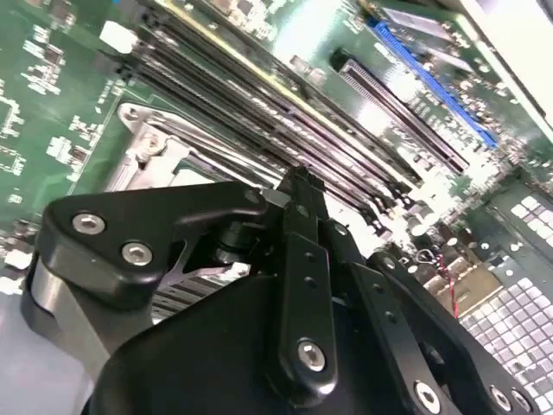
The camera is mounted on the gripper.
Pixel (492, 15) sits 0.140 metres from the camera.
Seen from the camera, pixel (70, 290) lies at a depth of 0.069 metres.
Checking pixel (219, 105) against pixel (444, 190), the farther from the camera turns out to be pixel (444, 190).
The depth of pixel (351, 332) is 0.084 metres.
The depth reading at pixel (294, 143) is 0.158 metres.
